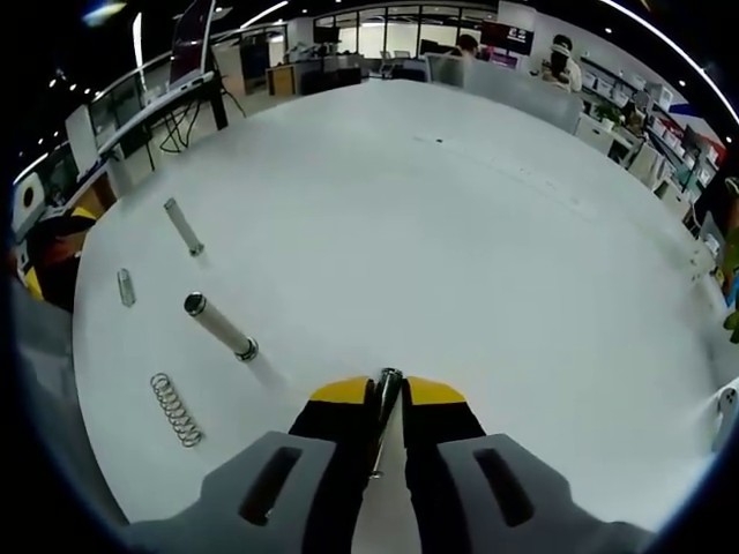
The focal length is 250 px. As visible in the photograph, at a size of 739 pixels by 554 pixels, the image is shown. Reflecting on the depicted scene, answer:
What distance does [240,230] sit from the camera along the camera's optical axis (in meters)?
0.196

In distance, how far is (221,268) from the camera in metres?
0.168

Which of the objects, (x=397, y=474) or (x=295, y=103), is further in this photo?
(x=295, y=103)

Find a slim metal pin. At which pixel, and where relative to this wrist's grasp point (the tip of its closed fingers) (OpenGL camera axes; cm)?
(387, 407), offset (0.0, -0.6, 1.9)

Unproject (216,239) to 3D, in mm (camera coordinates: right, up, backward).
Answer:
(-152, 29, -190)

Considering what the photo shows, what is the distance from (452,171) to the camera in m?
0.262

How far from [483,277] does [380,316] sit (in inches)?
3.17

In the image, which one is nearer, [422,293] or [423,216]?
[422,293]

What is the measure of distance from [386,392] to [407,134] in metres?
0.353

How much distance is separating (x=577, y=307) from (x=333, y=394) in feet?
0.624

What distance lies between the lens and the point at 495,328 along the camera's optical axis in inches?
5.57

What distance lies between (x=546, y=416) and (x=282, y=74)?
5.895 m

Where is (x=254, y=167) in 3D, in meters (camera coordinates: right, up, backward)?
(-0.165, 0.136, -0.273)

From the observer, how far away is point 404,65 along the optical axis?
345.1cm

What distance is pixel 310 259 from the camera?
0.175 meters

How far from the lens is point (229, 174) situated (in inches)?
10.53

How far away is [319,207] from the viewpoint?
0.700 ft

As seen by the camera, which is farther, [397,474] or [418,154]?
[418,154]
